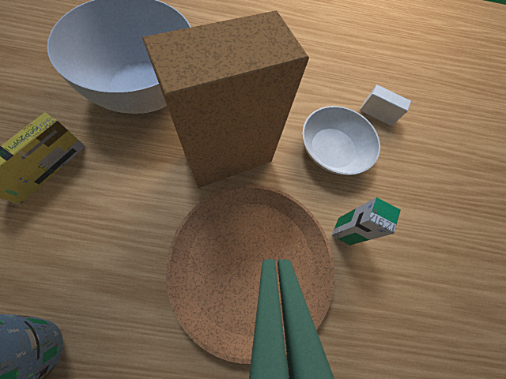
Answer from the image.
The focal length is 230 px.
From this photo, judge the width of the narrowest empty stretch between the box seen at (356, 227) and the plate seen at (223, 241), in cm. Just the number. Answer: 1.2
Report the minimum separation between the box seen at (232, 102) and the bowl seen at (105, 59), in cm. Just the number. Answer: 4.3
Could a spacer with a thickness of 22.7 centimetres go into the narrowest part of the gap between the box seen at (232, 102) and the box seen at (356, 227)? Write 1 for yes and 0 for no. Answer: 0
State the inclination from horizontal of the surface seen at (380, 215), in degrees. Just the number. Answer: 0
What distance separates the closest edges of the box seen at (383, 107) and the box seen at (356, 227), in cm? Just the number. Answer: 17.1
